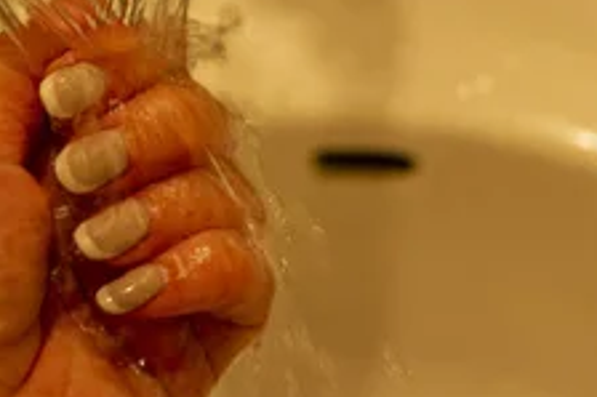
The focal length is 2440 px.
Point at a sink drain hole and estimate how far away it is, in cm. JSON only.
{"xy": [363, 161], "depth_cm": 80.2}
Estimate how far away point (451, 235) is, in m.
0.81
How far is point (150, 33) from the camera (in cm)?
72.1
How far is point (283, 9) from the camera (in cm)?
82.4
